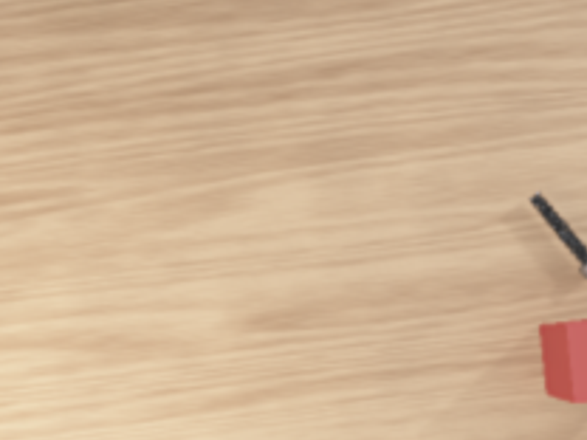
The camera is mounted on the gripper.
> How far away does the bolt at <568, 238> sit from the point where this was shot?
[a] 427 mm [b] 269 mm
a
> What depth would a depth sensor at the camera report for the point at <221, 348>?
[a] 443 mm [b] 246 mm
a
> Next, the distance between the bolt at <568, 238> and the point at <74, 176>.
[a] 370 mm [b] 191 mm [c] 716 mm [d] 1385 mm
a
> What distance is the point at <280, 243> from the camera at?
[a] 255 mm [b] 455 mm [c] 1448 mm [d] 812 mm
b
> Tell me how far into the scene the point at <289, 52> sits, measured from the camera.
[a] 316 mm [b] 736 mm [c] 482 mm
c
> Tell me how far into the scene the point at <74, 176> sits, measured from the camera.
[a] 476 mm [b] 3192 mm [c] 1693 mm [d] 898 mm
a
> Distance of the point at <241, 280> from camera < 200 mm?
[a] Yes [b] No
b
